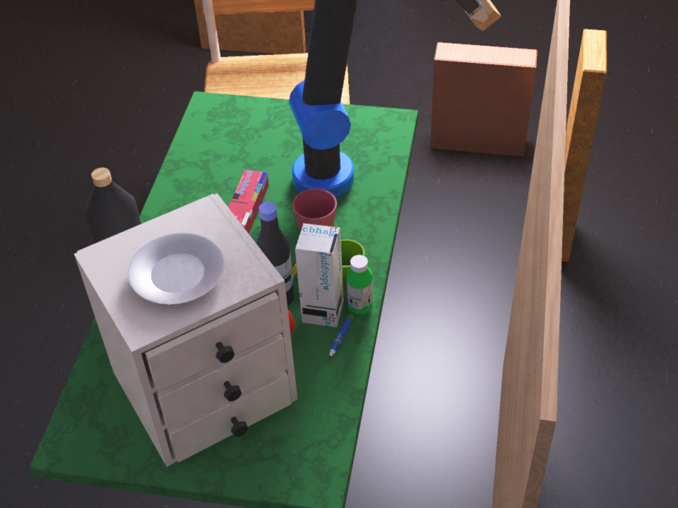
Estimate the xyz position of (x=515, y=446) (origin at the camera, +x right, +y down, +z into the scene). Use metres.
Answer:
(0.312, 0.342, 1.763)

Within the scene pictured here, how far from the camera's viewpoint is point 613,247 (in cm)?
315.4

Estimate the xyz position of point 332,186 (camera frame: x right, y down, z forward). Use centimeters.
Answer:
(-1.2, -13.6, 199.9)

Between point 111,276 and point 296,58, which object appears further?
point 296,58

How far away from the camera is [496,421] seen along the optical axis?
2726 mm

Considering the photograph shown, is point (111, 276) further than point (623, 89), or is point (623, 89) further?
point (623, 89)

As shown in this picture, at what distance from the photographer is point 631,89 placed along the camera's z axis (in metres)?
3.69

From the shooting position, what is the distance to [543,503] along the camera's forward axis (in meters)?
2.55

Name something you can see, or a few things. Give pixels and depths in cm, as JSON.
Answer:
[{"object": "cup", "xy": [315, 207], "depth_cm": 194.2}, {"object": "marker", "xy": [341, 334], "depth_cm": 176.9}]

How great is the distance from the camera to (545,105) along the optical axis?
1.98m

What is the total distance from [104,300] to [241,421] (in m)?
0.30

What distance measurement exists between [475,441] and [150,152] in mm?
1598

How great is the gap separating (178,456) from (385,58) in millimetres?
2564

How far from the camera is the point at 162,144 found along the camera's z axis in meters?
3.57

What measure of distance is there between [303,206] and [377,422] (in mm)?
996

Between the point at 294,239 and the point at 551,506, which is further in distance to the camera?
the point at 551,506

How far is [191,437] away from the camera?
157.4 cm

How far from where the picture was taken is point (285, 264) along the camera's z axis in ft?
5.76
